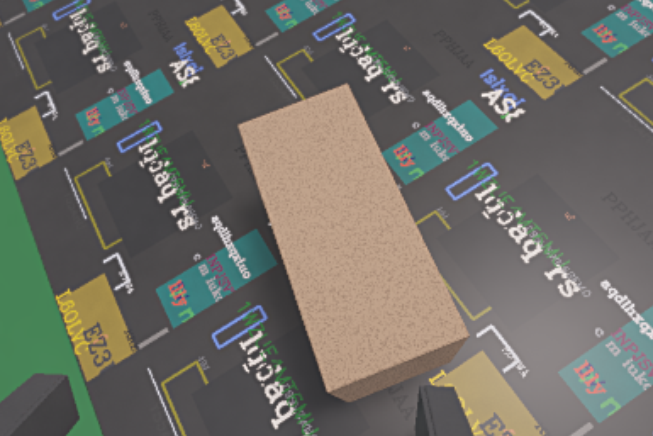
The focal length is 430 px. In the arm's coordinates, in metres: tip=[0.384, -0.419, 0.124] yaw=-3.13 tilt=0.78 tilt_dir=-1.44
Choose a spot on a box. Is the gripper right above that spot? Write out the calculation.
Box: at (350, 246)
Spot straight below the gripper: (328, 415)
Offset right in the picture ≈ 0.021 m
Offset up in the picture ≈ 0.075 m
Picture right, in the arm's axes = (cos(yaw), sin(yaw)) = (cos(-3.13), sin(-3.13)) = (-1.000, -0.012)
Picture up, in the arm's axes = (-sin(yaw), cos(yaw)) = (0.012, -1.000)
Move = offset right × picture right + offset up × picture up = 0.021 × (-1.000, -0.012) + 0.075 × (0.012, -1.000) = (-0.020, -0.075) m
New position = tip + move = (0.384, -0.419) + (-0.020, -0.075) = (0.364, -0.494) m
Length of the move = √((-0.020)² + (-0.075)²) = 0.078 m
Lined up (within 0.02 m)? 0.078 ≥ 0.02, so no
